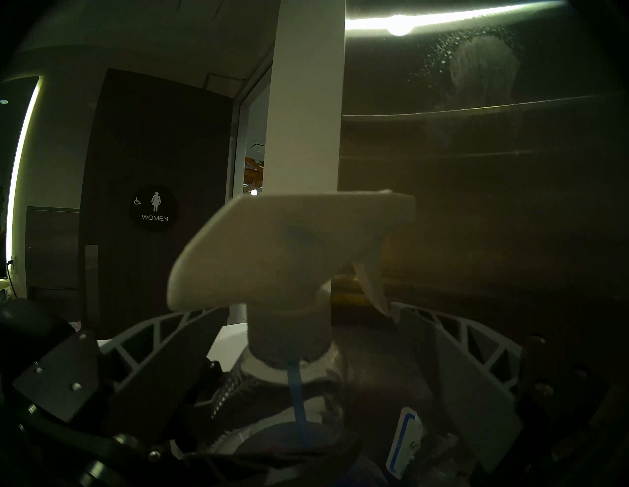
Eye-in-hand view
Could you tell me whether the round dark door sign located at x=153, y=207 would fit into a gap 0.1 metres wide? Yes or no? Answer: No.
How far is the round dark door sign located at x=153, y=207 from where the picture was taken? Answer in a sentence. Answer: From where the picture was taken, the round dark door sign located at x=153, y=207 is about 1437 millimetres away.
